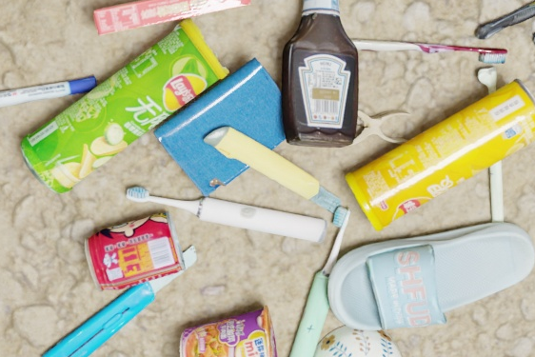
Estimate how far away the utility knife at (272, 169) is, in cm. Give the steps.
Opposite edges: (208, 132), (341, 205)
True size across the view: about 16.0 cm
Size in the image = sqrt((341 - 208)^2 + (205 - 132)^2) = 152 px
Focal length: about 870 px
Distance = focal length * true size / size in the image = 870 * 16.0 / 152 = 91.6 cm
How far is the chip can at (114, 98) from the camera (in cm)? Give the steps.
Opposite edges: (32, 172), (207, 45)
True size across the view: about 22.0 cm
Size in the image = sqrt((207 - 32)^2 + (172 - 45)^2) = 216 px
Distance = focal length * true size / size in the image = 870 * 22.0 / 216 = 88.6 cm
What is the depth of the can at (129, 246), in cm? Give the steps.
Opposite edges: (88, 266), (177, 239)
True size across the view: about 9.8 cm
Size in the image = sqrt((177 - 88)^2 + (266 - 239)^2) = 93 px
Distance = focal length * true size / size in the image = 870 * 9.8 / 93 = 91.7 cm
